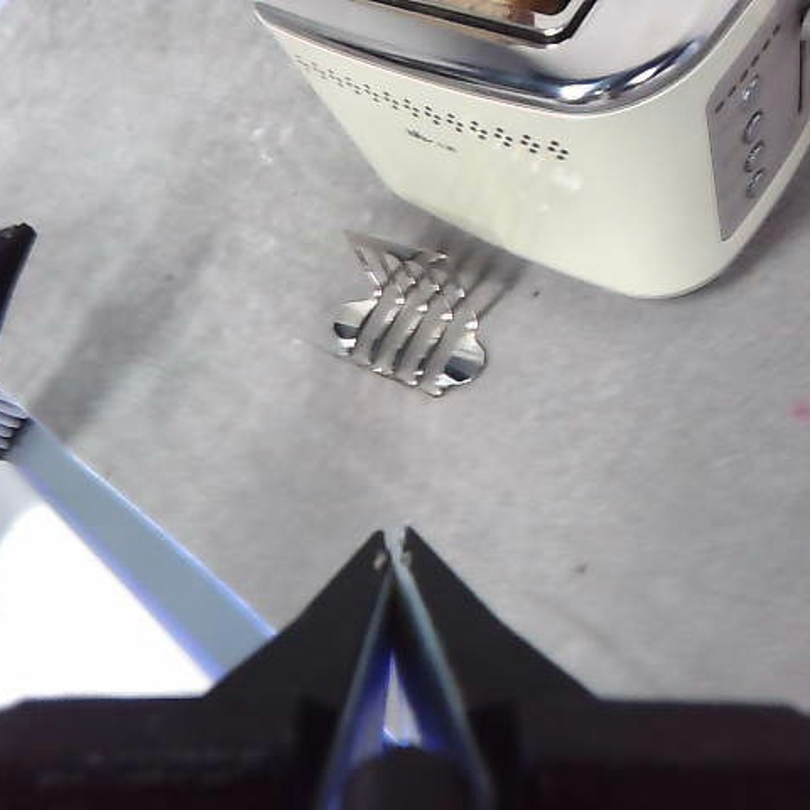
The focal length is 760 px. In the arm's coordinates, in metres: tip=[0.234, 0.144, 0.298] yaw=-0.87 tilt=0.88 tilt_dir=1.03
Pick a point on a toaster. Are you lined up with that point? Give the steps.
Toaster: at (584, 118)
Spot straight below the gripper: (611, 708)
Error right in the image ≈ 0.033 m, ignoring height (the point only appears left of the landing spot because of the viewpoint)
Error up in the image ≈ 0.192 m
Image right, in the arm's axes = (cos(yaw), sin(yaw)) = (cos(-0.87), sin(-0.87)) = (0.645, -0.764)
Image up, in the arm's axes = (-sin(yaw), cos(yaw)) = (0.764, 0.645)
Move = error right × image right + error up × image up = 0.033 × (0.645, -0.764) + 0.192 × (0.764, 0.645) = (0.168, 0.099) m
New position = tip + move = (0.234, 0.144) + (0.168, 0.099) = (0.402, 0.243) m
Distance to move = √(0.168² + 0.099²) = 0.195 m
Lined up (within 0.02 m)? 0.195 ≥ 0.02, so no
